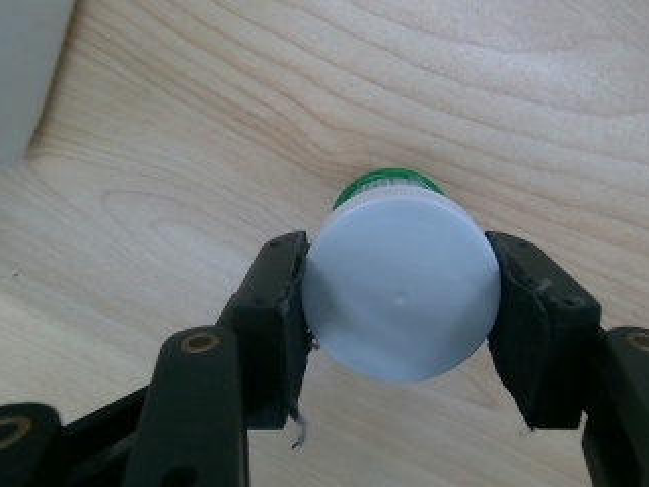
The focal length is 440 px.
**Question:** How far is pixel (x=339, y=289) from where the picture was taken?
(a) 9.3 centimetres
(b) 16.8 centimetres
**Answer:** (a)

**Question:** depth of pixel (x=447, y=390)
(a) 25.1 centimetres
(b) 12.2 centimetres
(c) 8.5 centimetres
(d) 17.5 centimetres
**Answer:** (d)

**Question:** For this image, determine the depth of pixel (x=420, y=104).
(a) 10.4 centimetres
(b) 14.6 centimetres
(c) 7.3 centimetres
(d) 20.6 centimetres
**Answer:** (b)

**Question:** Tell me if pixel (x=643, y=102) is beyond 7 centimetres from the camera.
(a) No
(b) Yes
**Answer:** (b)

